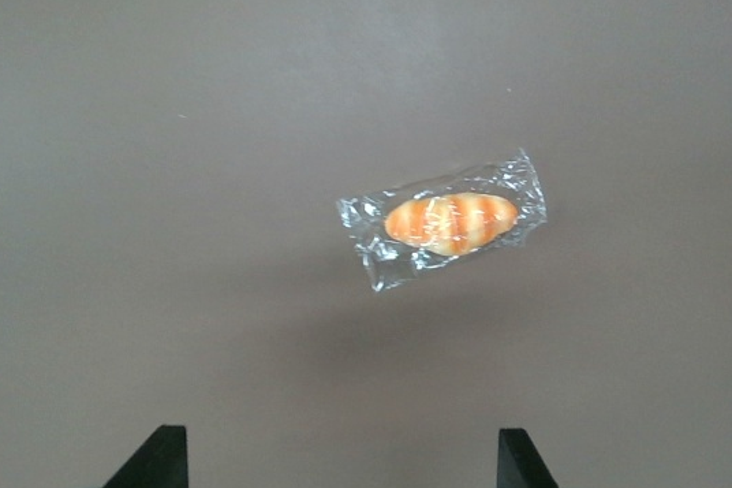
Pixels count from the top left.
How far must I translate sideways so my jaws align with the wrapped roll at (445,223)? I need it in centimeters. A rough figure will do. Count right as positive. 8
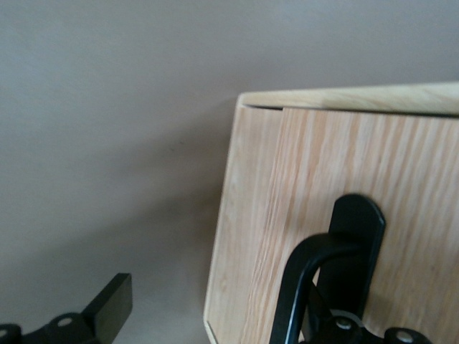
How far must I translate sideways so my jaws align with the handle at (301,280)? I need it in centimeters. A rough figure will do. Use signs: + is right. 4
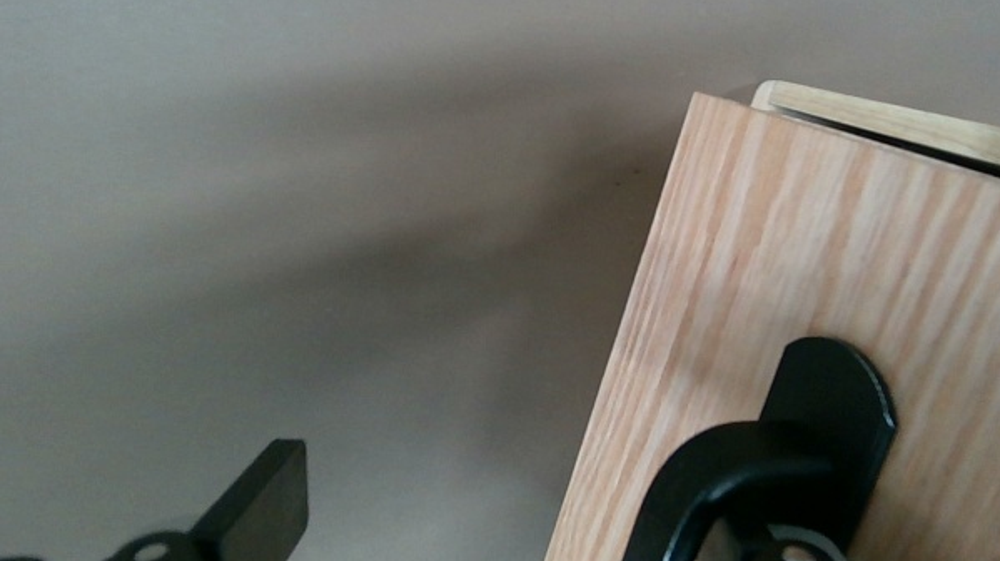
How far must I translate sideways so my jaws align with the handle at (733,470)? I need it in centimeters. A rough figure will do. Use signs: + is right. 5
